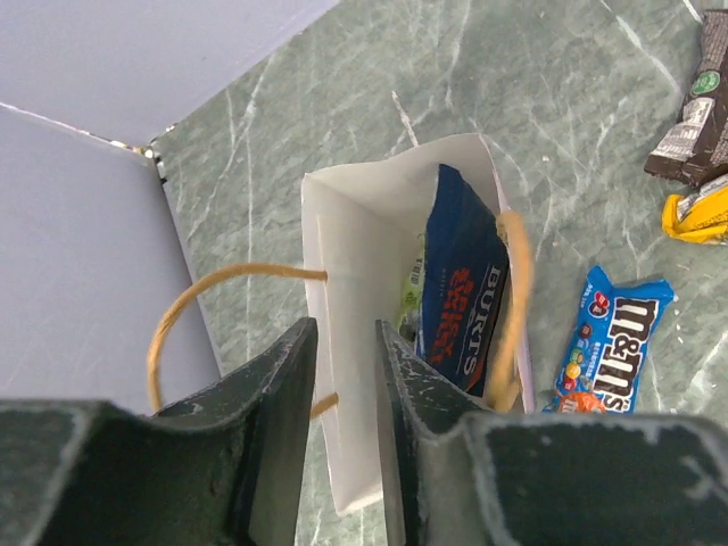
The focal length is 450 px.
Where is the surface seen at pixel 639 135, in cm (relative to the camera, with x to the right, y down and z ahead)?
(20.9, -10.6, 33.2)

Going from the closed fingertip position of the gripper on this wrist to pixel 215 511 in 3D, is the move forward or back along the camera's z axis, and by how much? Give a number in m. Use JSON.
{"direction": "back", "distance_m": 0.090}

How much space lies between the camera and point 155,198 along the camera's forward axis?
54.4cm

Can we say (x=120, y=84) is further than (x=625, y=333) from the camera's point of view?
Yes

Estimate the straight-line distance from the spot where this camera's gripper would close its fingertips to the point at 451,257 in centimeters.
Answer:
8.4

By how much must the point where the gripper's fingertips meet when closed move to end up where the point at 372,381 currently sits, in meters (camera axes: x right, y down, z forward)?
(0.004, 0.038, 0.089)

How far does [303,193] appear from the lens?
0.21 meters

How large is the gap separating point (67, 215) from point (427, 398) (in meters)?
0.46

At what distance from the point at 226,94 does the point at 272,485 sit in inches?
19.60

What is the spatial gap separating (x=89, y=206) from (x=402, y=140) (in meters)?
0.33

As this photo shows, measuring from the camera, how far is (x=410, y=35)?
0.41m

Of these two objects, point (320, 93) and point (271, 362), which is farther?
point (320, 93)

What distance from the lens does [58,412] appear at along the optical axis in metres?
0.04

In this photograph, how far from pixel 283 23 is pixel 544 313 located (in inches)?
14.91

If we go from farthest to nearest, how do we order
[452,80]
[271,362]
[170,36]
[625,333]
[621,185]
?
[170,36] → [452,80] → [621,185] → [625,333] → [271,362]

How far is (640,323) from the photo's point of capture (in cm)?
30.2

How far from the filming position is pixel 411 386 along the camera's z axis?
8.8 cm

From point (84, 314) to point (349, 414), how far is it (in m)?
0.31

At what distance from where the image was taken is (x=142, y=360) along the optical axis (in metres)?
0.43

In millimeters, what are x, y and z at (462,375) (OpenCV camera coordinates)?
(70, 70, 312)

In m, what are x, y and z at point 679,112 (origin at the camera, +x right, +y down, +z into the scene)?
(0.232, -0.120, 0.322)

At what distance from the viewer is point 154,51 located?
43.2 centimetres

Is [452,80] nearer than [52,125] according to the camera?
Yes

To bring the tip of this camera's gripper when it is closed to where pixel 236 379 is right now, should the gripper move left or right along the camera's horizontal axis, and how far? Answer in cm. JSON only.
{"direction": "left", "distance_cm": 2.8}

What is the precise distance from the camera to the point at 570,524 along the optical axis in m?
0.03

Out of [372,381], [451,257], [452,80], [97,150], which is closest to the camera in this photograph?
[451,257]

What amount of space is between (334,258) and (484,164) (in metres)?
0.08
